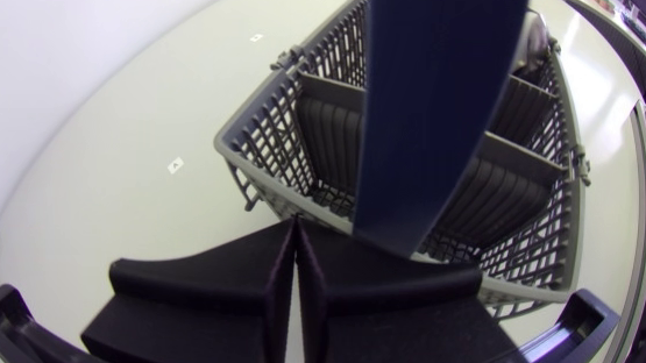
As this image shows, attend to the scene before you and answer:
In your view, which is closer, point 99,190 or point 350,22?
point 350,22

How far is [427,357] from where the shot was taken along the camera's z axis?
35 mm

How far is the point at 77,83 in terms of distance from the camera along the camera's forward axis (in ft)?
1.108

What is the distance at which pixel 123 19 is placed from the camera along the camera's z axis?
1.138 ft

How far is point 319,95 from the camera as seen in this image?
5.69 inches

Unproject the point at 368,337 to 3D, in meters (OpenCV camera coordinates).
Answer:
(0.008, 0.026, 0.039)

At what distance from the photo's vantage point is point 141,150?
267mm

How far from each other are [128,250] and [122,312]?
0.777 ft

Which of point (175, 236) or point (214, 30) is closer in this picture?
point (175, 236)

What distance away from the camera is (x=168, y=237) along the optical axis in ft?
0.686

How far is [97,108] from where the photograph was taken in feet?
1.115

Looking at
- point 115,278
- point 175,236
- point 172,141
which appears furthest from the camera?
point 172,141

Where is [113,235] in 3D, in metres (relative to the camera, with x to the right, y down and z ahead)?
(-0.221, 0.066, 0.214)

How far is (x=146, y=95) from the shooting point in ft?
1.062

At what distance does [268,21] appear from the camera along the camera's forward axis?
0.374 metres

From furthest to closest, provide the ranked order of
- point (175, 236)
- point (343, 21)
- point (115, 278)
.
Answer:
point (175, 236)
point (343, 21)
point (115, 278)

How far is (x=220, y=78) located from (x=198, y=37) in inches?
6.69

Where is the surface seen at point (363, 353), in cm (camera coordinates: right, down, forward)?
(0.7, 2.8, 3.6)

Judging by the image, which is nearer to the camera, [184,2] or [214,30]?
[214,30]

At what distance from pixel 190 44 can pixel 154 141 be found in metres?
0.224

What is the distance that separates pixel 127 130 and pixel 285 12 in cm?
32.4

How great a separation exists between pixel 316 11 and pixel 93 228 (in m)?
0.459

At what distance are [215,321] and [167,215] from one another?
8.79 inches
